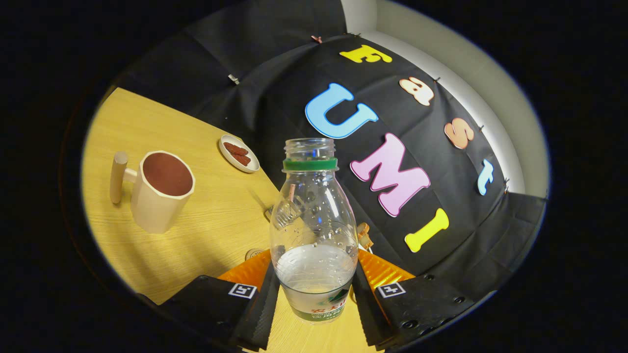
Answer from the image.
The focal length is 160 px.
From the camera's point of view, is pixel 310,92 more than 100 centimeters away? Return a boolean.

False

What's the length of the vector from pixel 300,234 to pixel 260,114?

88.5 centimeters

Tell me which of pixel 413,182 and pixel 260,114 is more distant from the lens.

Pixel 260,114

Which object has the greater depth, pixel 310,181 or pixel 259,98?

Pixel 259,98

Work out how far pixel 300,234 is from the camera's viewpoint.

9.1 centimeters

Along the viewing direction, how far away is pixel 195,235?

20.1 centimeters

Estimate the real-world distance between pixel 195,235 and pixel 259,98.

92.3 centimeters

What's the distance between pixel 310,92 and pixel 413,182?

74.0 centimeters

